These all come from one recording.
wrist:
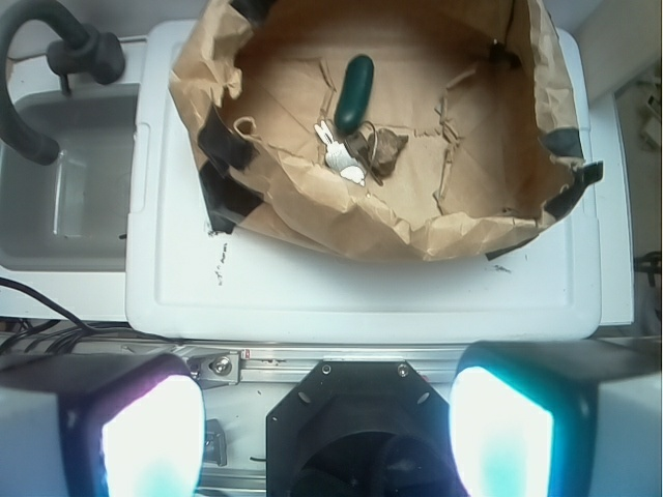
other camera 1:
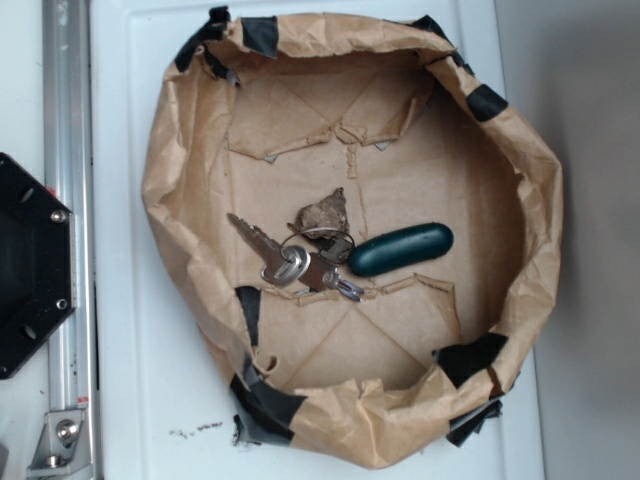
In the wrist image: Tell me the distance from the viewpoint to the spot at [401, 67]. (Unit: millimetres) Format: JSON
{"estimate_mm": 295}
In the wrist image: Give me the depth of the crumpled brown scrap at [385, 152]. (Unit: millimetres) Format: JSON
{"estimate_mm": 273}
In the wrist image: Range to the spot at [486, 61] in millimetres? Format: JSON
{"estimate_mm": 281}
